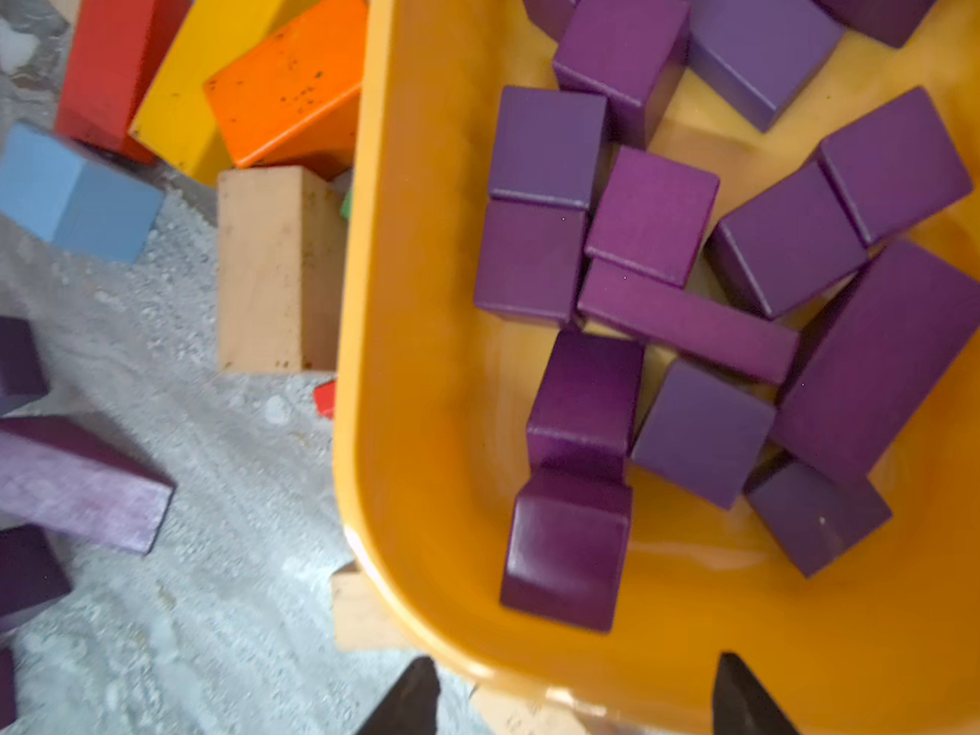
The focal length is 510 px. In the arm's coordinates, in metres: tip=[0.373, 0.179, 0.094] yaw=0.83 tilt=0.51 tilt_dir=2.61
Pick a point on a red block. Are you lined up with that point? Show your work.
Red block: at (135, 7)
Where the gripper would land: (584, 620)
Error right in the image ≈ -0.163 m
Error up in the image ≈ 0.179 m
Image right, in the arm's axes = (cos(yaw), sin(yaw)) = (cos(0.83), sin(0.83)) = (0.675, 0.738)
Image up, in the arm's axes = (-sin(yaw), cos(yaw)) = (-0.738, 0.675)
Move = error right × image right + error up × image up = -0.163 × (0.675, 0.738) + 0.179 × (-0.738, 0.675) = (-0.242, 0.001) m
New position = tip + move = (0.373, 0.179) + (-0.242, 0.001) = (0.131, 0.180) m
Length of the move = √((-0.242)² + 0.001²) = 0.242 m
Lined up (within 0.02 m)? 0.242 ≥ 0.02, so no
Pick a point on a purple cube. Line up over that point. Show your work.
Purple cube: at (887, 339)
Where the gripper would land: (584, 620)
Error right in the image ≈ 0.077 m
Error up in the image ≈ 0.066 m
Image right, in the arm's axes = (cos(yaw), sin(yaw)) = (cos(0.83), sin(0.83)) = (0.675, 0.738)
Image up, in the arm's axes = (-sin(yaw), cos(yaw)) = (-0.738, 0.675)
Move = error right × image right + error up × image up = 0.077 × (0.675, 0.738) + 0.066 × (-0.738, 0.675) = (0.003, 0.101) m
New position = tip + move = (0.373, 0.179) + (0.003, 0.101) = (0.376, 0.280) m
Length of the move = √(0.003² + 0.101²) = 0.101 m
Lined up before moving (within 0.02 m)? 0.101 ≥ 0.02, so no
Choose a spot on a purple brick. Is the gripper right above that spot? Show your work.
Purple brick: at (39, 471)
Where the gripper would land: (584, 620)
Error right in the image ≈ -0.201 m
Error up in the image ≈ 0.027 m
Image right, in the arm's axes = (cos(yaw), sin(yaw)) = (cos(0.83), sin(0.83)) = (0.675, 0.738)
Image up, in the arm's axes = (-sin(yaw), cos(yaw)) = (-0.738, 0.675)
Move = error right × image right + error up × image up = -0.201 × (0.675, 0.738) + 0.027 × (-0.738, 0.675) = (-0.156, -0.130) m
New position = tip + move = (0.373, 0.179) + (-0.156, -0.130) = (0.217, 0.049) m
Length of the move = √((-0.156)² + (-0.130)²) = 0.203 m
Lined up (within 0.02 m)? 0.203 ≥ 0.02, so no
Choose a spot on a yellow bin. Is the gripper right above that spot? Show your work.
Yellow bin: at (923, 652)
Where the gripper would land: (584, 620)
Error right in the image ≈ 0.078 m
Error up in the image ≈ -0.003 m
Image right, in the arm's axes = (cos(yaw), sin(yaw)) = (cos(0.83), sin(0.83)) = (0.675, 0.738)
Image up, in the arm's axes = (-sin(yaw), cos(yaw)) = (-0.738, 0.675)
Move = error right × image right + error up × image up = 0.078 × (0.675, 0.738) + (-0.003) × (-0.738, 0.675) = (0.055, 0.056) m
New position = tip + move = (0.373, 0.179) + (0.055, 0.056) = (0.428, 0.235) m
Length of the move = √(0.055² + 0.056²) = 0.078 m
Lined up (within 0.02 m)? 0.078 ≥ 0.02, so no
